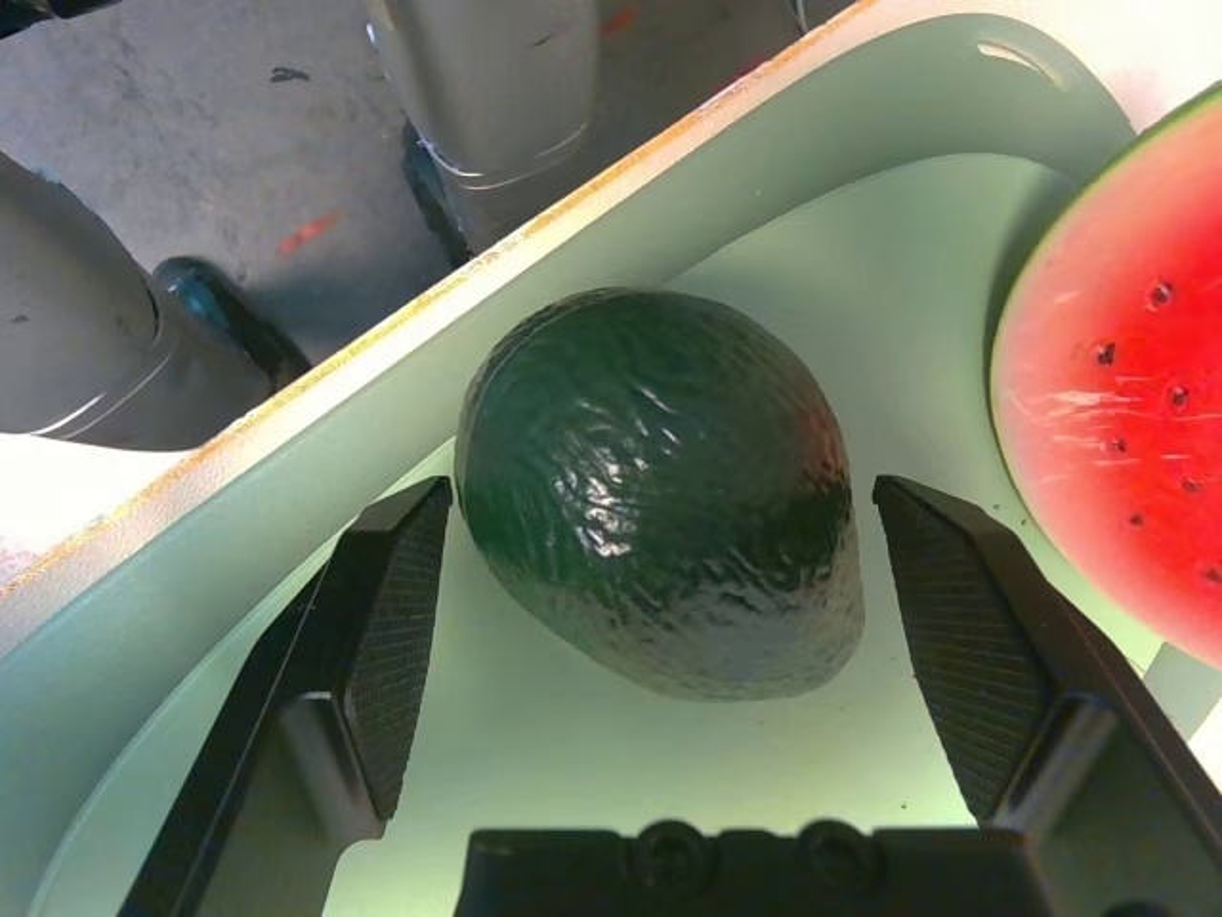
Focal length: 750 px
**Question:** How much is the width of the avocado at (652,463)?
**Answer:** 0.062 m

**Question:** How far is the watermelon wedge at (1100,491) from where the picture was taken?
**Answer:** 0.175 m

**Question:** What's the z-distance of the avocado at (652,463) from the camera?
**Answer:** 0.103 m

